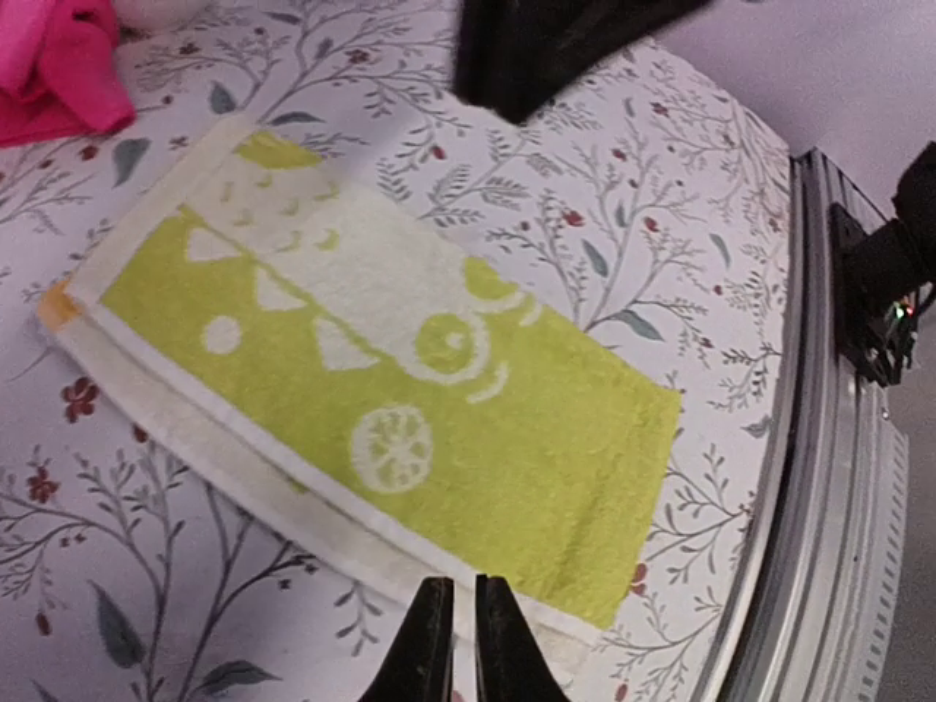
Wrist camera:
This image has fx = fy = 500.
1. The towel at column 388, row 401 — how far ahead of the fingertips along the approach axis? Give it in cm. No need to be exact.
9
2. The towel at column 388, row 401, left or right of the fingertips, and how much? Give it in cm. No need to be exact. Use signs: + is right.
-3
